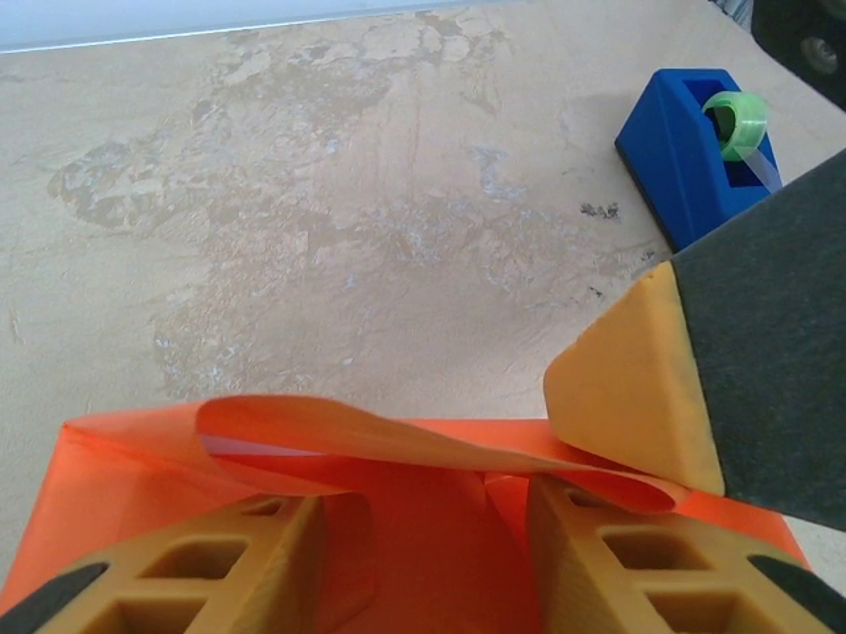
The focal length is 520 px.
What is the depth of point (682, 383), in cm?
7.7
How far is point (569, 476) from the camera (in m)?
0.08
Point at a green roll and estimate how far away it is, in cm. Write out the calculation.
Location: (734, 118)
Endpoints: (727, 91), (753, 154)
Apparent span = sqrt((753 - 727)^2 + (154 - 91)^2) = 68 px
Actual span ≈ 4.4 cm
Distance = focal length * actual span / apparent span = 520 * 4.4 / 68 = 33.6 cm
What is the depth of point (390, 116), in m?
0.39
